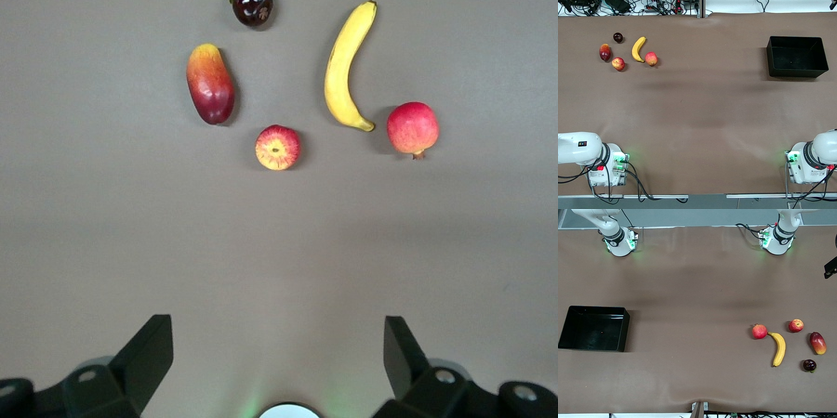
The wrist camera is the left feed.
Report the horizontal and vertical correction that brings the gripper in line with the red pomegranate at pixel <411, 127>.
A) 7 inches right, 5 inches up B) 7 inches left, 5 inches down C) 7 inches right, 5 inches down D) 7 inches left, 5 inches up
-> A
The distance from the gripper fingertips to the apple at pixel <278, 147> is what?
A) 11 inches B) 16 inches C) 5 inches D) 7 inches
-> B
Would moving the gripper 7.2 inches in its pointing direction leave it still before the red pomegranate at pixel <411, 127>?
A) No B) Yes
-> B
